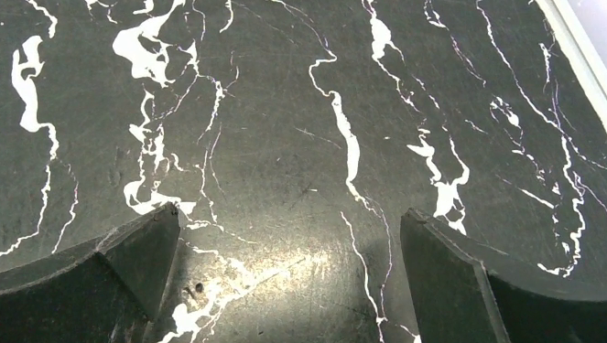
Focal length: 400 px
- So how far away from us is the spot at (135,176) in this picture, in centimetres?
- 17.5 centimetres.
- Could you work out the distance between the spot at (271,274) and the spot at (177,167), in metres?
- 0.063 metres.
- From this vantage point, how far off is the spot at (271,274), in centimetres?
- 16.7 centimetres.
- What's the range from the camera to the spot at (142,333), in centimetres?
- 12.1 centimetres.
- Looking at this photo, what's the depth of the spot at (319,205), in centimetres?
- 18.0 centimetres.
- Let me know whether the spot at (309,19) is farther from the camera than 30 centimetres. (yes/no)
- No.
